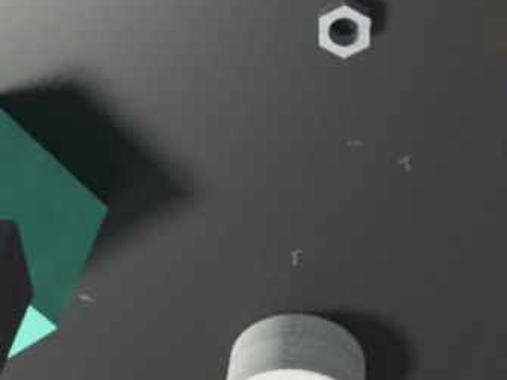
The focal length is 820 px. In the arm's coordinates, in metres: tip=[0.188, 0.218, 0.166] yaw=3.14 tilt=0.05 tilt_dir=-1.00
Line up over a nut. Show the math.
Nut: at (344, 41)
Where the gripper would land: (335, 16)
Gap right in the image ≈ 0.002 m
Gap up in the image ≈ -0.009 m
Image right, in the arm's axes = (cos(yaw), sin(yaw)) = (cos(3.14), sin(3.14)) = (-1.000, 0.002)
Image up, in the arm's axes = (-sin(yaw), cos(yaw)) = (-0.002, -1.000)
Move = gap right × image right + gap up × image up = 0.002 × (-1.000, 0.002) + (-0.009) × (-0.002, -1.000) = (-0.002, 0.009) m
Goal = tip + move = (0.188, 0.218) + (-0.002, 0.009) = (0.186, 0.227) m
Length of the move = √((-0.002)² + 0.009²) = 0.009 m
Lined up before the move (within 0.02 m)? 0.009 < 0.02, so yes
